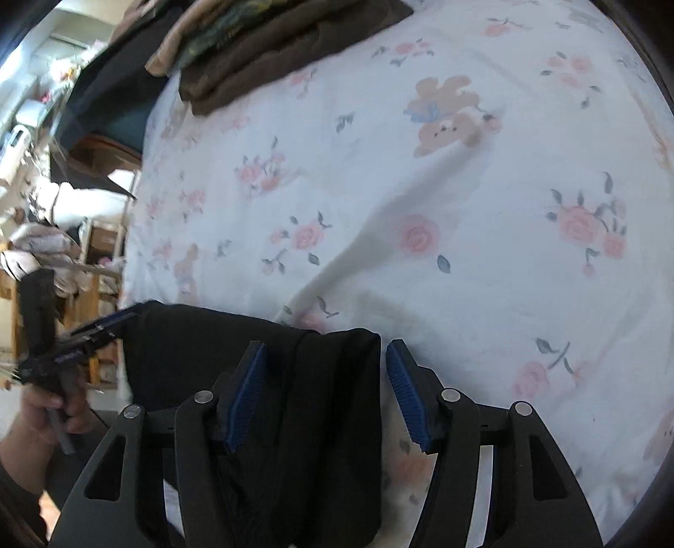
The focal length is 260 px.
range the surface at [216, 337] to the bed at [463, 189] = 167 mm.
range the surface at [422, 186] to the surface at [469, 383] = 101 mm.
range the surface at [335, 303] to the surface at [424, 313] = 47 mm.
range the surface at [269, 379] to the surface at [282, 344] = 20 mm.
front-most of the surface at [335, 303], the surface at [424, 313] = The surface at [424, 313].
